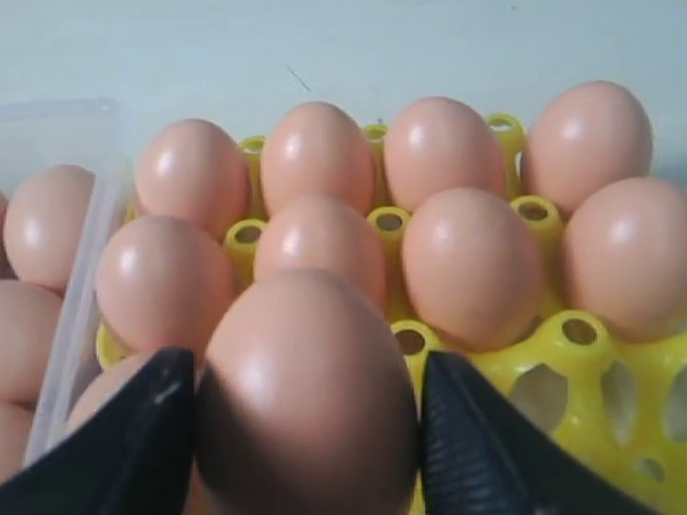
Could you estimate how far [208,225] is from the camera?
0.226m

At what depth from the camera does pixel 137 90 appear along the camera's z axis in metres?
0.351

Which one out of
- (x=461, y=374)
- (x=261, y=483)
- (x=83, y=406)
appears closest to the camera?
(x=261, y=483)

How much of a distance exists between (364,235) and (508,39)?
8.18 inches

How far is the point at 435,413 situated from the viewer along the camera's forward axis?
109mm

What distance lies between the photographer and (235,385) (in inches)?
4.11

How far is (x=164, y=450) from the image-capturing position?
94 millimetres

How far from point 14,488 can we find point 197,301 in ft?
0.402

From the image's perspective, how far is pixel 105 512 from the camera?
0.073m

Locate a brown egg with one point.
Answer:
(305, 420)

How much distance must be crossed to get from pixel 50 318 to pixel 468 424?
169mm

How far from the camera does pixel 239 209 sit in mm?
234

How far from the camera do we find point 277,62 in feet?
1.176

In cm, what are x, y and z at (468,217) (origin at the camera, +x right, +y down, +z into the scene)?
(3.5, -1.1, 19.4)

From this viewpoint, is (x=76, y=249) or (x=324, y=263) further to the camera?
(x=76, y=249)

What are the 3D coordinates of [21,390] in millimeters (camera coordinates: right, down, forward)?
(-102, 42, 215)

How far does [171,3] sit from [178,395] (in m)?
0.353

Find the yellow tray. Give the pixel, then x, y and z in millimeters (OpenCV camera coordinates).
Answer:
[647, 439], at (88, 53, 208)

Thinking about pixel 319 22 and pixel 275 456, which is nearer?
pixel 275 456

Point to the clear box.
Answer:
(84, 287)
